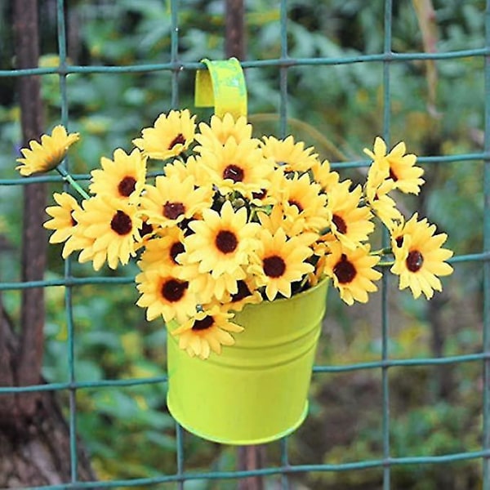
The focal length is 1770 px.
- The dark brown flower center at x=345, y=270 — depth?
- 109.4 centimeters
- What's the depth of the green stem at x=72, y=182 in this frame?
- 111.5 centimeters
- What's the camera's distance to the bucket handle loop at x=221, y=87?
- 111.4 centimeters
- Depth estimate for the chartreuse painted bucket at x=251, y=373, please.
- 111.7 centimeters
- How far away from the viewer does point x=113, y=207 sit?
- 106.1 centimeters
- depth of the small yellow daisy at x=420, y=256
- 110.5 centimeters
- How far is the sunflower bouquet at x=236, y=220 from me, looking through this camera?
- 104.7 centimeters
